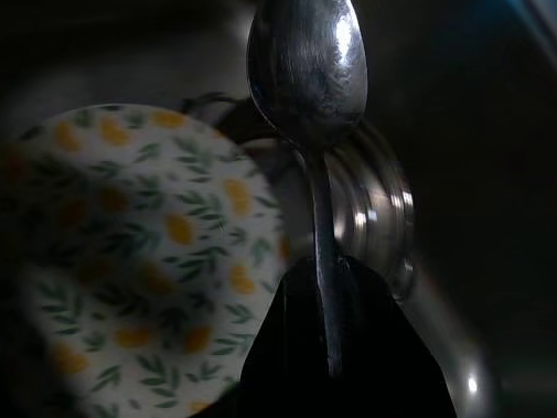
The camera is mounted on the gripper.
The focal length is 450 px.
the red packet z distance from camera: can't see any red packet
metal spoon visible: 1
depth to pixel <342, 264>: 9.4 centimeters
